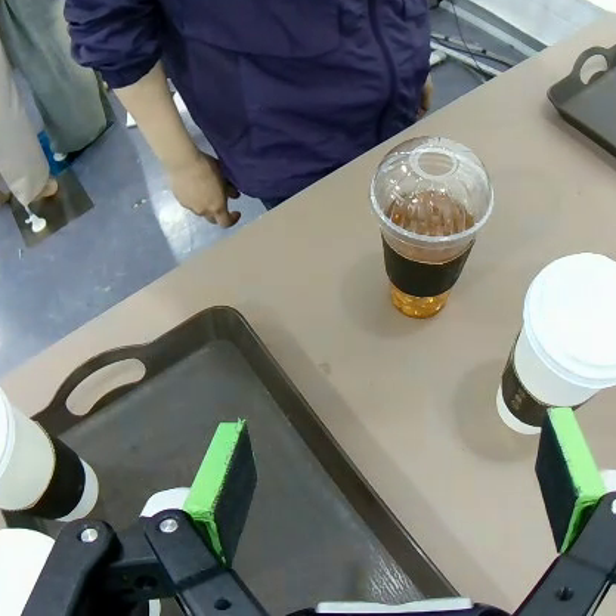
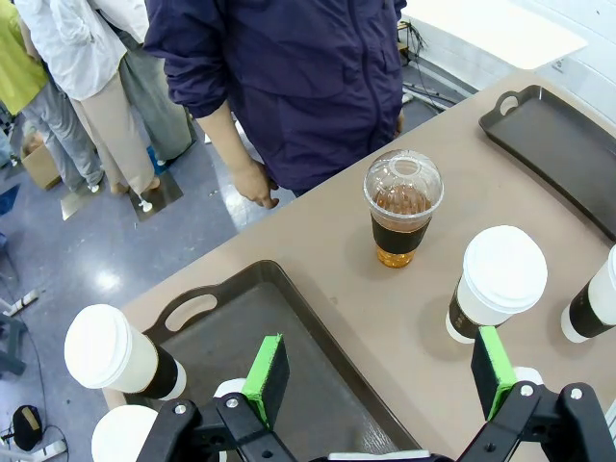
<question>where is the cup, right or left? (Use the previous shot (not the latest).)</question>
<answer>Right</answer>
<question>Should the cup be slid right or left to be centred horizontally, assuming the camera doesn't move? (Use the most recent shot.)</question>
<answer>Left</answer>
